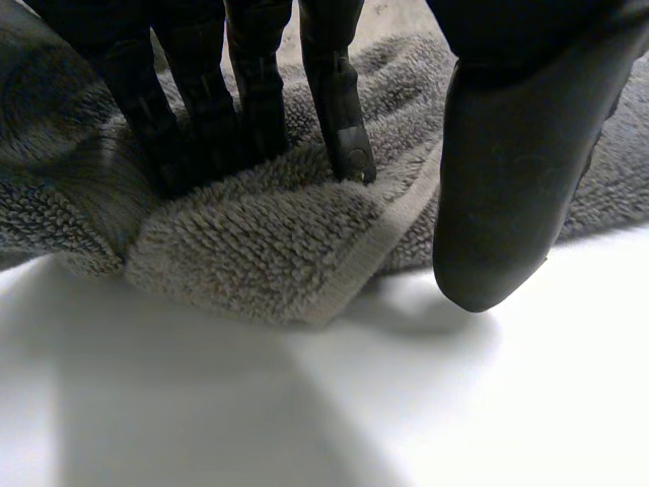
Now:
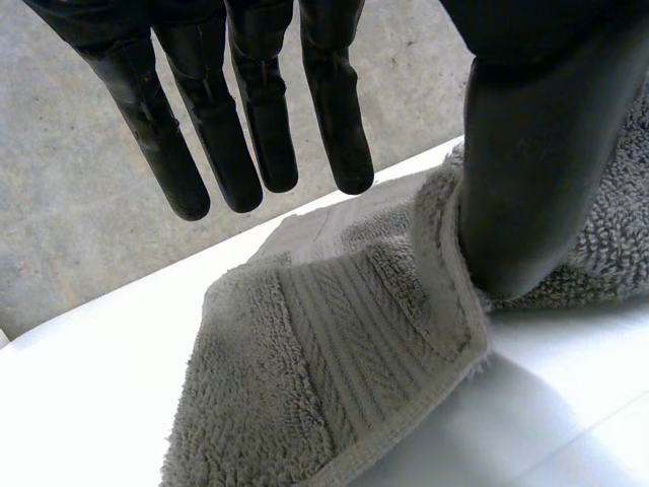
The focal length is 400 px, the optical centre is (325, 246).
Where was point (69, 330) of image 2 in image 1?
out of view
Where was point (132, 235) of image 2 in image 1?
out of view
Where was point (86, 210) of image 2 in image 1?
out of view
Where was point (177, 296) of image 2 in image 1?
out of view
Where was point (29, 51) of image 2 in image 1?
out of view
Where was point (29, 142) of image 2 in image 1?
out of view
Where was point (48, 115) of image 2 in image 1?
out of view
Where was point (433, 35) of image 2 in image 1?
out of view
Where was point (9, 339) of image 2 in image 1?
out of view
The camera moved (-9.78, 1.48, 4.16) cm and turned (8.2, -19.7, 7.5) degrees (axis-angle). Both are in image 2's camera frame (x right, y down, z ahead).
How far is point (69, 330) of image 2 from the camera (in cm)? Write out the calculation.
Match in image 1: out of view, so can't triangulate
Estimated depth ~ 47.5 cm
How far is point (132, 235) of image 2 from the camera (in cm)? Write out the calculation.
Match in image 1: out of view, so can't triangulate
Estimated depth ~ 56.5 cm
